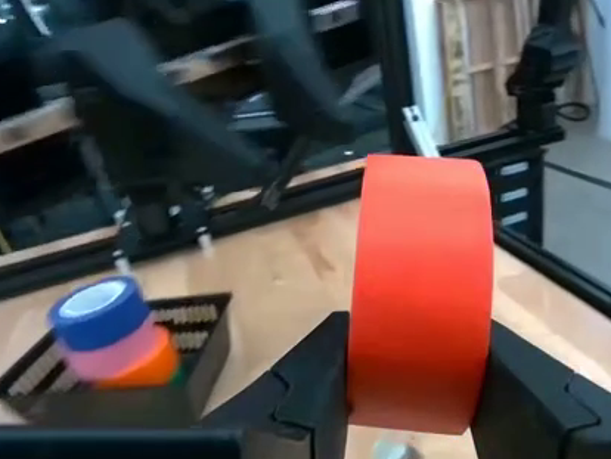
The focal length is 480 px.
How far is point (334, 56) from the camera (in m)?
0.230
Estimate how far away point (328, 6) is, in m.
0.218
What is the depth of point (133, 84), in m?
0.165
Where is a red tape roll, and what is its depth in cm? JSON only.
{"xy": [422, 291], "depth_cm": 9.2}
